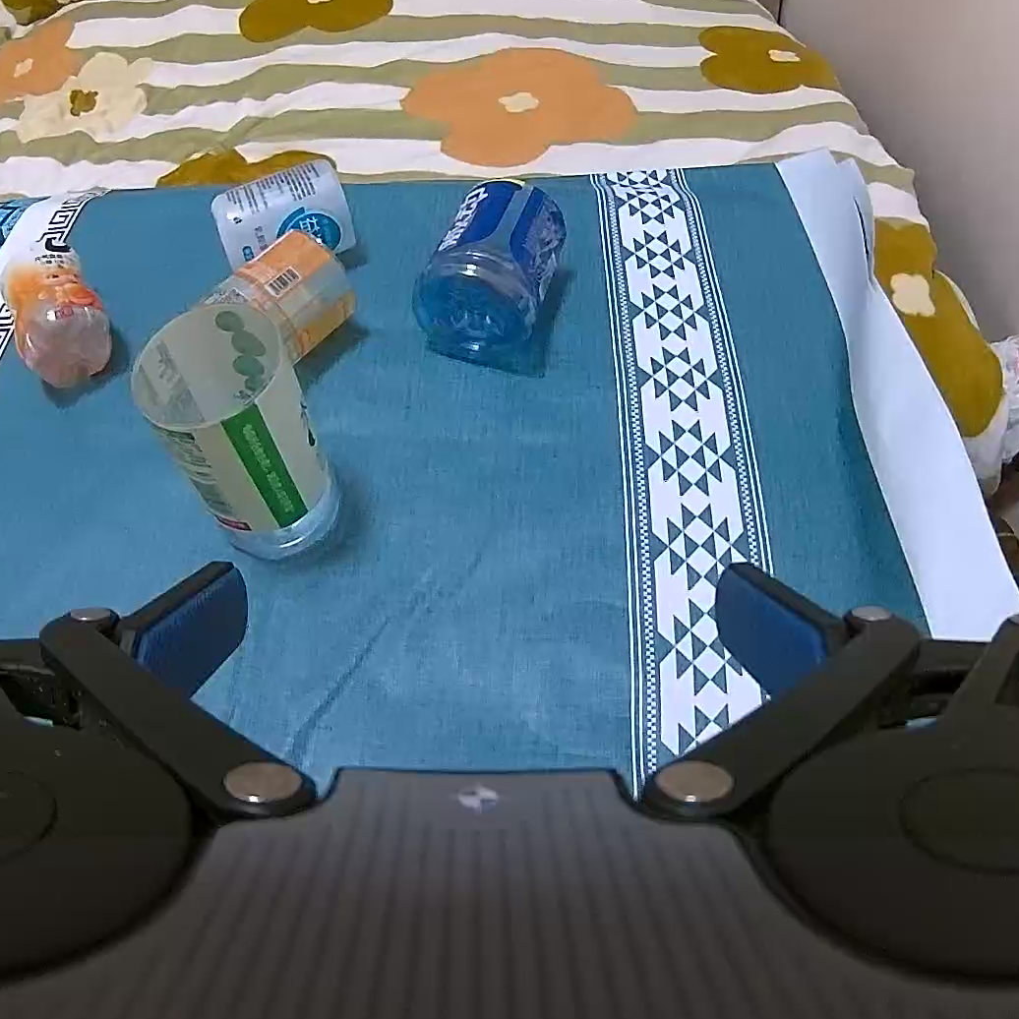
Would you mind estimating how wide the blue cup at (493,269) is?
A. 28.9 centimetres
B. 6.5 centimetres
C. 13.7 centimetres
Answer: B
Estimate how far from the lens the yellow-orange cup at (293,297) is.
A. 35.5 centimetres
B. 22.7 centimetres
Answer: A
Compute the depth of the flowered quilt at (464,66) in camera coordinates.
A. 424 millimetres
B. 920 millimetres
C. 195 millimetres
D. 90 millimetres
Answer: B
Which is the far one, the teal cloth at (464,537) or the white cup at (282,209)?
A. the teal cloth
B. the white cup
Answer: B
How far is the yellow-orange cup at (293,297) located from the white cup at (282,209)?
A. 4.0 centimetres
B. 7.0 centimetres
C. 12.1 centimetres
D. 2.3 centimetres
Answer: B
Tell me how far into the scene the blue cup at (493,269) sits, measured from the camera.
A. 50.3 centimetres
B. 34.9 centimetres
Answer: B
